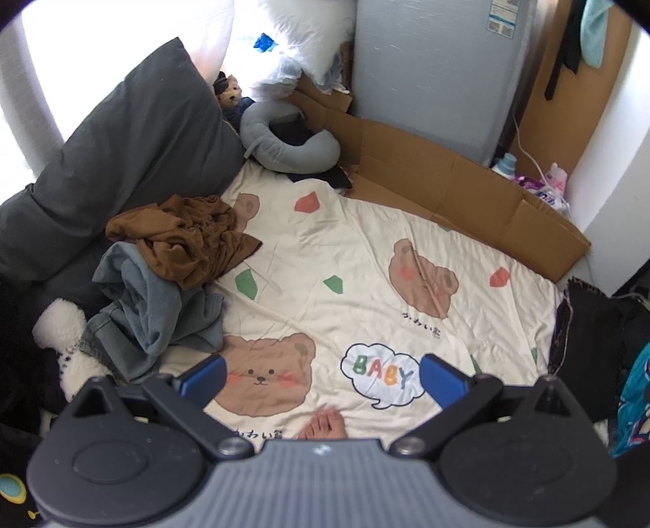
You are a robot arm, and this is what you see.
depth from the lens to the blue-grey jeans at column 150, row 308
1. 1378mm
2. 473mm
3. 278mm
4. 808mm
2.
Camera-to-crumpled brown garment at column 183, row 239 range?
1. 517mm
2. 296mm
1.
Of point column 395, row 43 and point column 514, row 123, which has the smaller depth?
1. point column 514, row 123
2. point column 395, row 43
2.
